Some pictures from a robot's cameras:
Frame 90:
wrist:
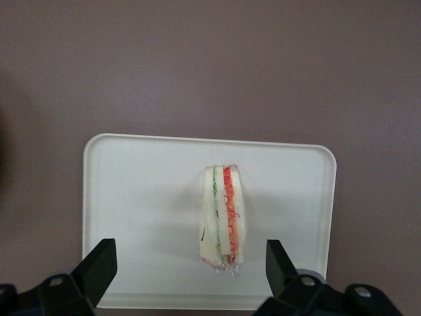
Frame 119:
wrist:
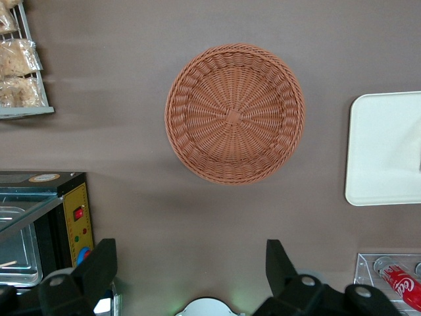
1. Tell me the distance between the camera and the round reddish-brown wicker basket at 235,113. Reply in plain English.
About 0.576 m from the camera.
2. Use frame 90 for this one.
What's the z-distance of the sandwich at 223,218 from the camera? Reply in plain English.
Around 0.331 m.
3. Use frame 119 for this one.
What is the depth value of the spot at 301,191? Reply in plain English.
Maybe 0.626 m.
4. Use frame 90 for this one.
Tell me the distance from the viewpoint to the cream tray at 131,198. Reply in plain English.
It's about 0.385 m away.
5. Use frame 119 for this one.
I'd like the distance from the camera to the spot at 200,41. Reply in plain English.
Its depth is about 0.553 m.
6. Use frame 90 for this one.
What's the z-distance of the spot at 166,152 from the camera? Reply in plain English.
Roughly 0.383 m from the viewpoint.
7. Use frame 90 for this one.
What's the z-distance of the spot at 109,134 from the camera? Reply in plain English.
About 0.372 m.
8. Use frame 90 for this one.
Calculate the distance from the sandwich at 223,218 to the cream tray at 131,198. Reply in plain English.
Roughly 0.147 m in a straight line.
